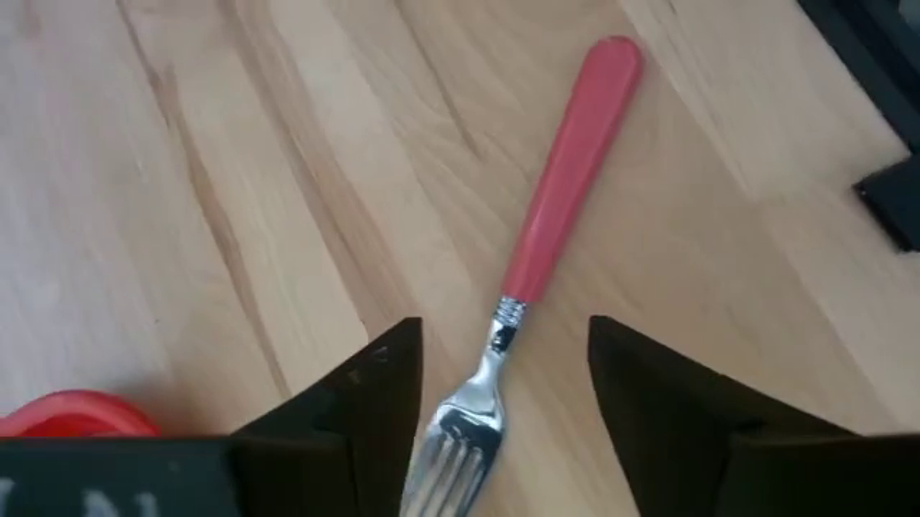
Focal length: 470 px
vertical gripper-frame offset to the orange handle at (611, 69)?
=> Up 2.5 inches
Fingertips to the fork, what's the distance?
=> Approximately 3.3 inches
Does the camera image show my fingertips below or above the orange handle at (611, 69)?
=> Below
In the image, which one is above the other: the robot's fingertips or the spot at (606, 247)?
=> The spot at (606, 247)
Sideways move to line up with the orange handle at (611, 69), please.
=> Right 1.6 inches
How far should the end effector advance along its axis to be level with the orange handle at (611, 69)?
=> Approximately 3.2 inches
